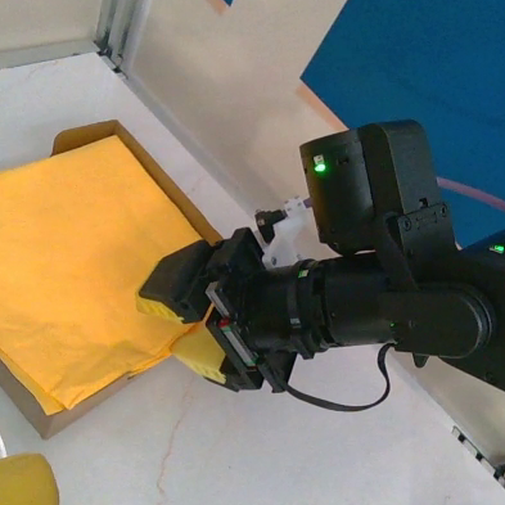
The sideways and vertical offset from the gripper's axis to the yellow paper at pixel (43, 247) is 21 cm left and 7 cm down.
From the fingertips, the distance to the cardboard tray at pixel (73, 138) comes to 45 cm.
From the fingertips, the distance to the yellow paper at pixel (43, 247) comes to 37 cm.
